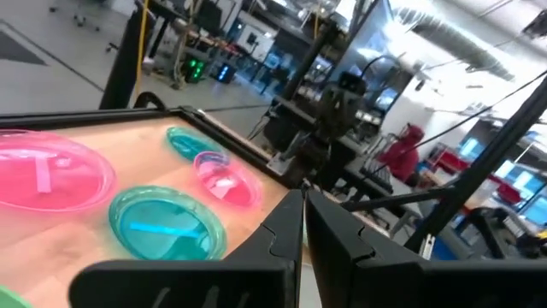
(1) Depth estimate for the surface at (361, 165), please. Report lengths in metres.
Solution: 1.22 m.
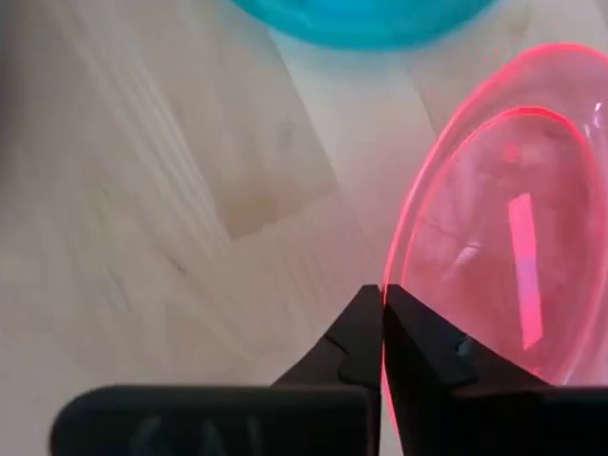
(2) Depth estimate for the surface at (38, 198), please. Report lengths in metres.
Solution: 0.16 m.
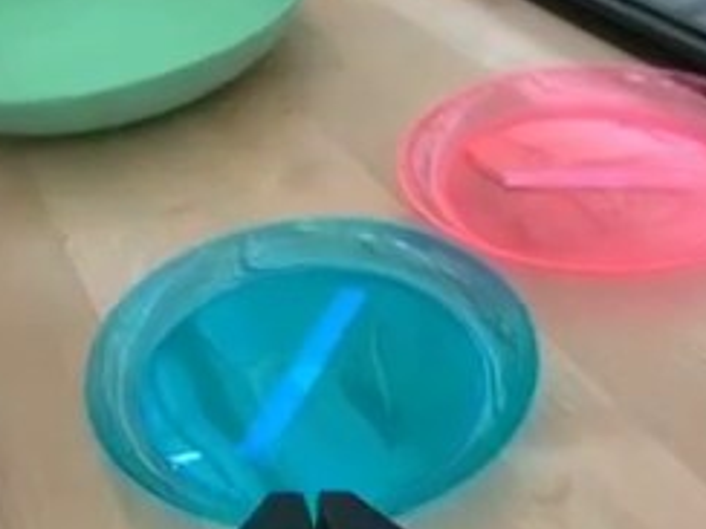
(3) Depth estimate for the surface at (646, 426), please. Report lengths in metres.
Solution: 0.31 m.
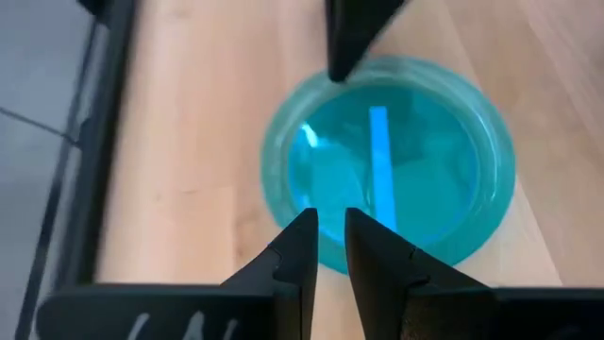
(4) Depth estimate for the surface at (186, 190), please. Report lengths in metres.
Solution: 0.24 m.
